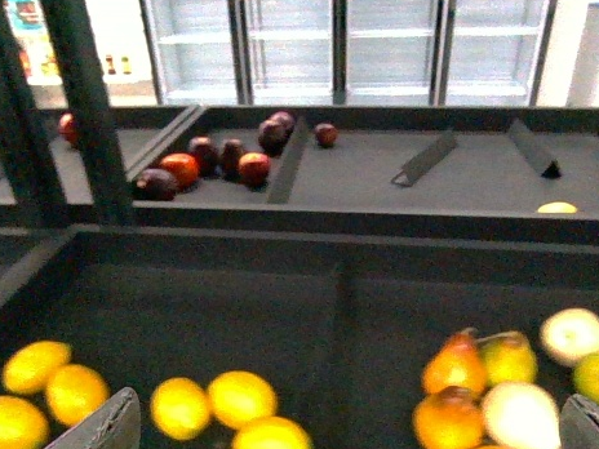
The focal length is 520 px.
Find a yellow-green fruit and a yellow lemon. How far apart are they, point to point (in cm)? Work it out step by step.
Yellow-green fruit: at (509, 358), depth ≈ 62.2 cm
Yellow lemon: at (27, 370), depth ≈ 67.3 cm
Gap across the image ≈ 61.4 cm
Depth gap = 67.3 - 62.2 = 5.1 cm
Distance = √(gap across the image² + depth gap²) = √(61.4² + 5.1²) = 61.6 cm
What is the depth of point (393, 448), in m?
0.59
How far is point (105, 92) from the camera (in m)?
0.85
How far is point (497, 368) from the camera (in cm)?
62.1
